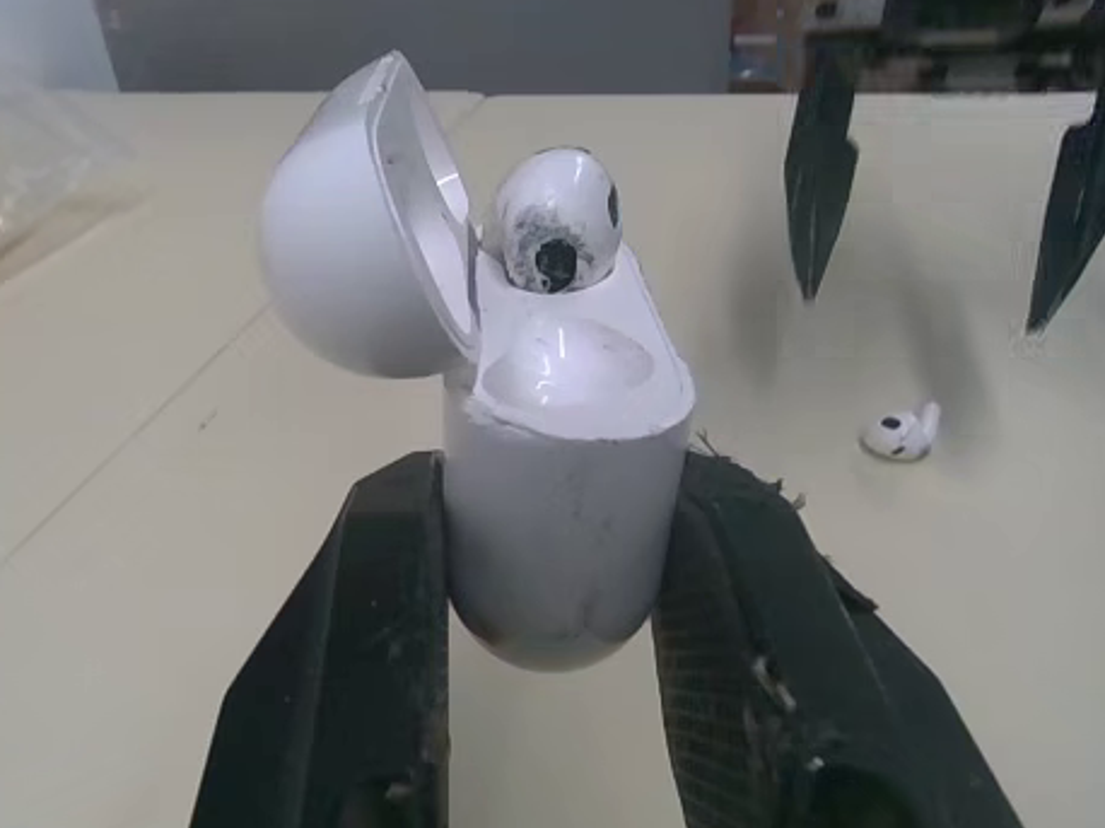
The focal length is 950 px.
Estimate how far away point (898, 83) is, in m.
0.25
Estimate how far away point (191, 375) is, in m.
0.37
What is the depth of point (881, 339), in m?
0.33
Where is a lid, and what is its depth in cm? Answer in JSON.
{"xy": [367, 245], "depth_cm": 6.9}
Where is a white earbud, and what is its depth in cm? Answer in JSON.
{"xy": [905, 438], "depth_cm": 27.9}
